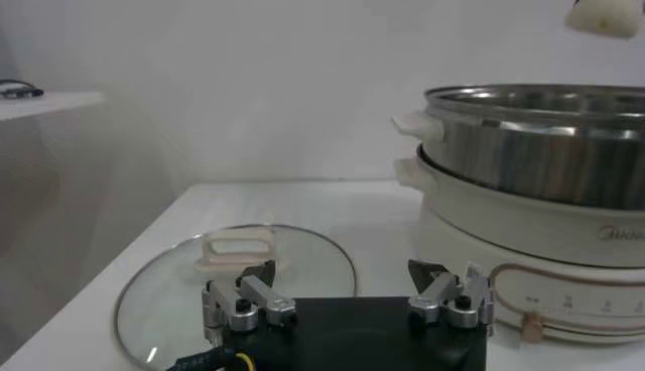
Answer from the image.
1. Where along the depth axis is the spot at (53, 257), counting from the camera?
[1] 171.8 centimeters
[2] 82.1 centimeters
[2] 82.1 centimeters
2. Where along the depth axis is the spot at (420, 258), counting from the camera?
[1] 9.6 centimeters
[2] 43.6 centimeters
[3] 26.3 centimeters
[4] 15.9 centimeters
[2] 43.6 centimeters
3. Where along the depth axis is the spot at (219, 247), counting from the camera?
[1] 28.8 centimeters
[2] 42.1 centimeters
[2] 42.1 centimeters
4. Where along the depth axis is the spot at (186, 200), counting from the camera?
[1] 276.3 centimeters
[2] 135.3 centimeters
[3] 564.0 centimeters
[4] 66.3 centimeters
[4] 66.3 centimeters
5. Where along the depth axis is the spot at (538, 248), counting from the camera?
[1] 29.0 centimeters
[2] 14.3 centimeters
[1] 29.0 centimeters
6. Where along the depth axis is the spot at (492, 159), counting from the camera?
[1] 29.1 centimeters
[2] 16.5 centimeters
[1] 29.1 centimeters
